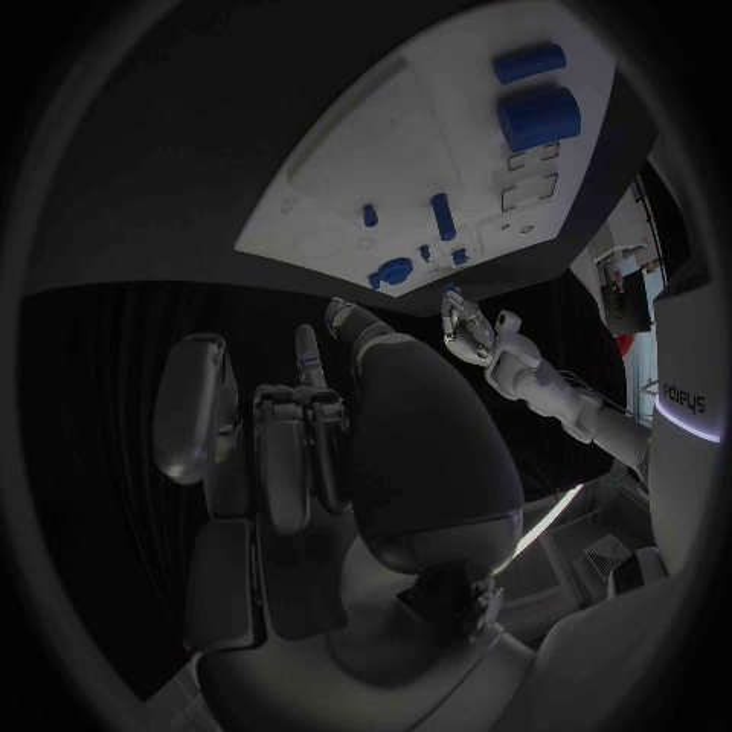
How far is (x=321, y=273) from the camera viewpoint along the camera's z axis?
12.81 inches

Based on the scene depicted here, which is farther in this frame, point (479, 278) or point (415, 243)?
point (479, 278)

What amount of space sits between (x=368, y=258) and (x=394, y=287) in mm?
160

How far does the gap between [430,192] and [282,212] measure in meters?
0.14

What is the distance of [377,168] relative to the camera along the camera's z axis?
13.4cm

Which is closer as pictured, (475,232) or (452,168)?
(452,168)

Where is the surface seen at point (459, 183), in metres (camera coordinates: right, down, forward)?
(0.096, -0.140, 0.155)

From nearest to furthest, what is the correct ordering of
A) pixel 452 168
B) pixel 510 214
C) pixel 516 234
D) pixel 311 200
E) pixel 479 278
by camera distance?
pixel 452 168
pixel 311 200
pixel 510 214
pixel 516 234
pixel 479 278

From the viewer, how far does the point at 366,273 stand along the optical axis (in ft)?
1.14

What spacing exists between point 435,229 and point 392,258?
3.27 inches

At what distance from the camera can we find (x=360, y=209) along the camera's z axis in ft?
0.58

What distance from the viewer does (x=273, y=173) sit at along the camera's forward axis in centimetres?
13.6

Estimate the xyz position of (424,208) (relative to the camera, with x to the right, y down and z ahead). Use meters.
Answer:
(0.067, -0.132, 0.186)

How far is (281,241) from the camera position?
213mm

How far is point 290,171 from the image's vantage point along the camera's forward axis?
0.415ft

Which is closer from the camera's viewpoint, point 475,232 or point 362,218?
point 362,218

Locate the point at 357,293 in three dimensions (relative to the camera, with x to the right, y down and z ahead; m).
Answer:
(-0.007, -0.128, 0.449)

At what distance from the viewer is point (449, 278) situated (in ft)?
1.47

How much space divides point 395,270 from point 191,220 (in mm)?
293

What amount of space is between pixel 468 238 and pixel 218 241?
13.52 inches

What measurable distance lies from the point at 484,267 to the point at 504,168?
29.9 cm

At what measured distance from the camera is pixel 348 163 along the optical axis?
0.13 metres

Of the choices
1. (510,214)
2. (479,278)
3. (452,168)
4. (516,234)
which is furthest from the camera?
(479,278)
